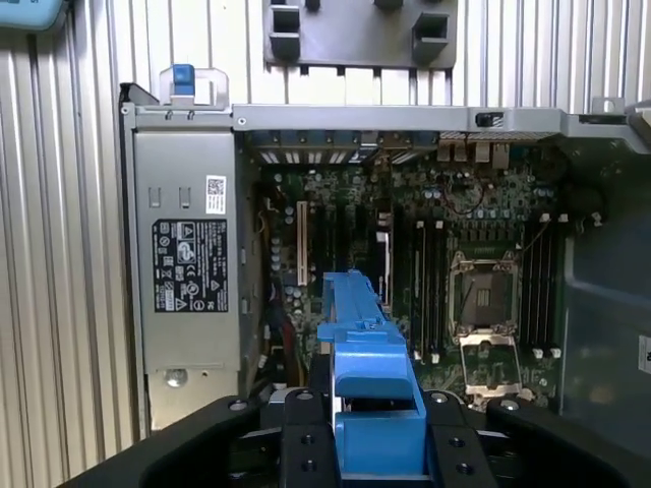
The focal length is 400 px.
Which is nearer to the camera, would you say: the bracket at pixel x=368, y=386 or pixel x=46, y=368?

The bracket at pixel x=368, y=386 is nearer the lens.

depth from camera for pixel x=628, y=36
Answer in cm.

Pixel x=628, y=36 sits about 45.4cm away.

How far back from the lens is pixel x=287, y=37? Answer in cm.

I'd estimate 38.9cm.

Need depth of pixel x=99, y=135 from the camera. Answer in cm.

Somewhere near 43.2cm.

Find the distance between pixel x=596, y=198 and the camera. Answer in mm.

Close to 394mm.

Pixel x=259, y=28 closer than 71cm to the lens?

Yes.

